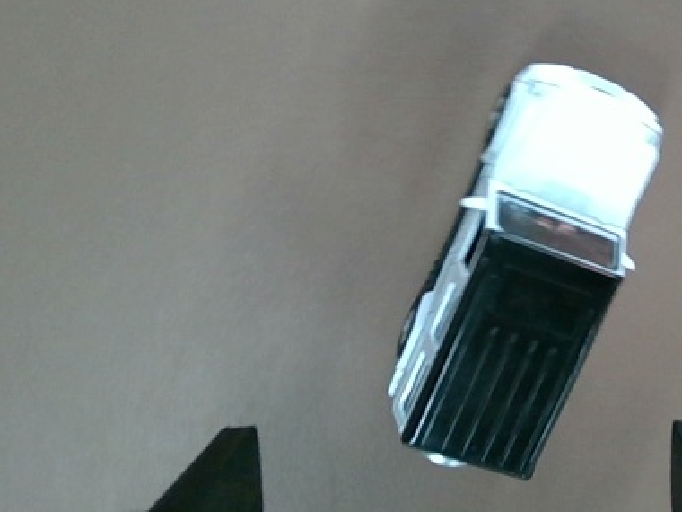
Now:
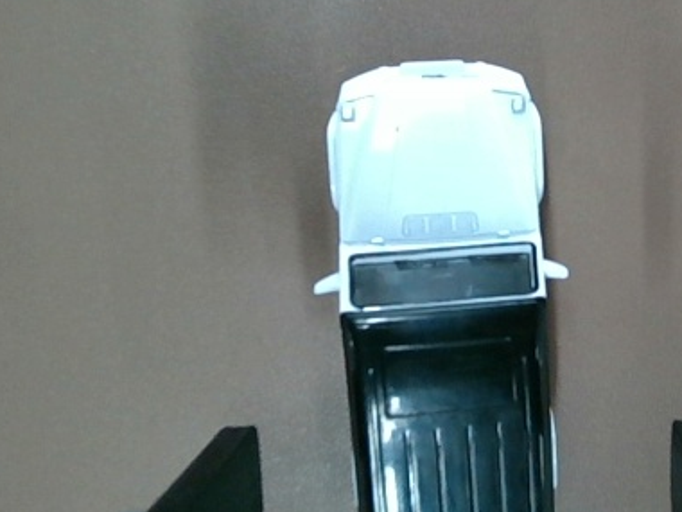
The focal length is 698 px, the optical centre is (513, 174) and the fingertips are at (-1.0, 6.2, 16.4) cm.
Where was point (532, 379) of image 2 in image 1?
[589, 327]
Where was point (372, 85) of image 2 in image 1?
[557, 76]
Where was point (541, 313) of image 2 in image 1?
[614, 286]
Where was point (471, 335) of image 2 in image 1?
[564, 279]
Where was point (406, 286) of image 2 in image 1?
[532, 228]
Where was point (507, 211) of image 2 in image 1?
[611, 207]
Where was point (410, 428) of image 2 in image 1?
[496, 325]
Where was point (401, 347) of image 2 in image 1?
[516, 268]
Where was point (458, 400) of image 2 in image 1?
[536, 321]
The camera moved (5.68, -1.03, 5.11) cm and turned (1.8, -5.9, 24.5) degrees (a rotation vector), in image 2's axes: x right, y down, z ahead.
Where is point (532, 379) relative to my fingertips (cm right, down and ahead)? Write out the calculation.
Match in image 1: (589, 327)
Lens distortion: small
Without the rotation = (589, 327) rotated by (-1.8, 5.9, -24.5) degrees = (725, 291)
Shift in x = 725 - 532 = 193 px
Pixels from centre = 725 - 513 = 212 px
Depth = (focal length · move right - pixels from centre · move ahead) / shift = (698 · 5.68 - 212 · 5.11) / 193 = (3964.64 - 1083.32) / 193 = 2881.32 / 193 = 14.9 cm
Right of the camera = (x - centre x) · depth / focal length = (532 - 513) · 14.9 / 698 = 0.4 cm
Down from the camera = (y - centre y) · depth / focal length = (379 - 174) · 14.9 / 698 = 4.4 cm
Offset = (right, down, depth) - fingertips = (0.4, 4.4, 14.9) - (-1.0, 6.2, 16.4) = (1.4, -1.8, -1.5) cm
Would the fingertips close on that exact spot? no
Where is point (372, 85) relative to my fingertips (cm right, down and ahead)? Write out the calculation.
Match in image 1: (557, 76)
Lens distortion: small
Without the rotation = (557, 76) rotated by (-1.8, 5.9, -24.5) degrees = (587, 72)
Shift in x = 587 - 372 = 215 px
Pixels from centre = 587 - 513 = 74 px
Depth = (focal length · move right - pixels from centre · move ahead) / shift = (698 · 5.68 - 74 · 5.11) / 215 = (3964.64 - 378.14) / 215 = 3586.5 / 215 = 16.7 cm
Right of the camera = (x - centre x) · depth / focal length = (372 - 513) · 16.7 / 698 = -3.4 cm
Down from the camera = (y - centre y) · depth / focal length = (85 - 174) · 16.7 / 698 = -2.1 cm
Offset = (right, down, depth) - fingertips = (-3.4, -2.1, 16.7) - (-1.0, 6.2, 16.4) = (-2.4, -8.3, 0.3) cm
Would the fingertips close on that exact spot? no
